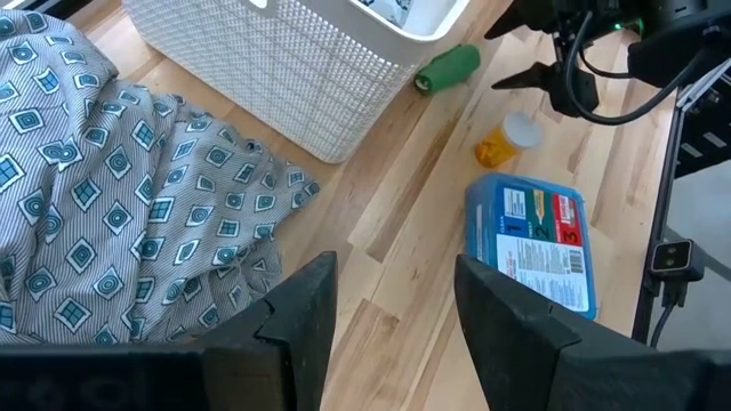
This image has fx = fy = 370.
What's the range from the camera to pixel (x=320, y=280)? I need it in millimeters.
84
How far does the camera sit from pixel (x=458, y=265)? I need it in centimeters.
10.4
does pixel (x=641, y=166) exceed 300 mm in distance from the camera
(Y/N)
Y
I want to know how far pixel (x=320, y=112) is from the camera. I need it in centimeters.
31.6
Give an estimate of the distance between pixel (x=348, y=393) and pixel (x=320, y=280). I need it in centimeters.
29.7
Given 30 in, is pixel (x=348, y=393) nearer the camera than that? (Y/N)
Y
